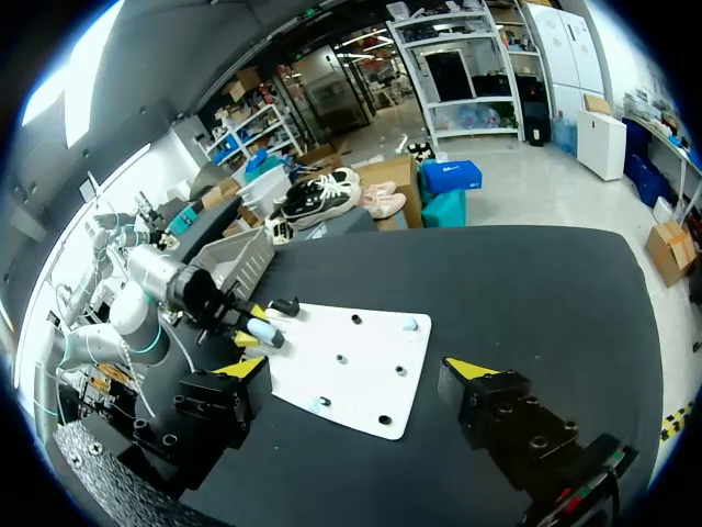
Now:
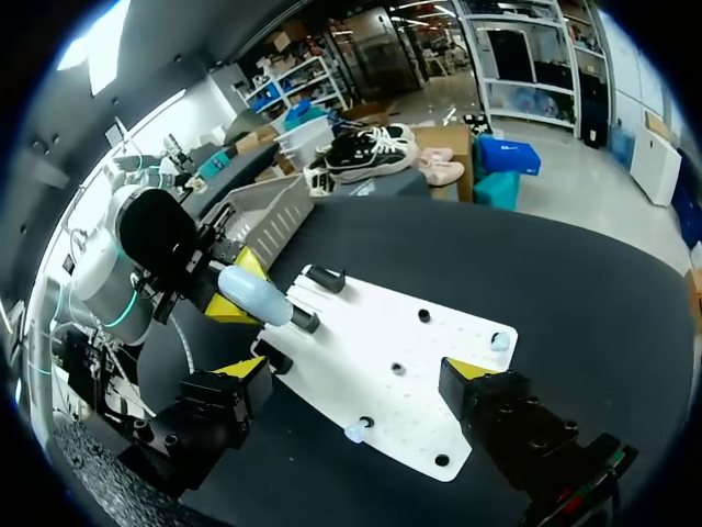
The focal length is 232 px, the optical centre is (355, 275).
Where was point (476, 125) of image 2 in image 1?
[420, 153]
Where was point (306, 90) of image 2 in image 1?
[262, 139]
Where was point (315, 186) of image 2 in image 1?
[276, 234]
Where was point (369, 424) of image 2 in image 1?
[325, 402]
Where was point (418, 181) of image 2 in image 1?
[363, 218]
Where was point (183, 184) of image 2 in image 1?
[157, 242]
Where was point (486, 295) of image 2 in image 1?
[404, 297]
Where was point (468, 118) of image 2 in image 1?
[412, 147]
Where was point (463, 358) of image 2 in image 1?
[388, 343]
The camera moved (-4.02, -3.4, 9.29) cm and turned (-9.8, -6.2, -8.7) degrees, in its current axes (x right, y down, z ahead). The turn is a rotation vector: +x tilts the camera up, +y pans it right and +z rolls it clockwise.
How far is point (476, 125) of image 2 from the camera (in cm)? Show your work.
In image 1: (420, 153)
Lens distortion: too large to triangulate
Depth ≈ 111.4 cm
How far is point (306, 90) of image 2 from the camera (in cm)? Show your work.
In image 1: (262, 139)
Lens distortion: too large to triangulate
Depth ≈ 280.0 cm
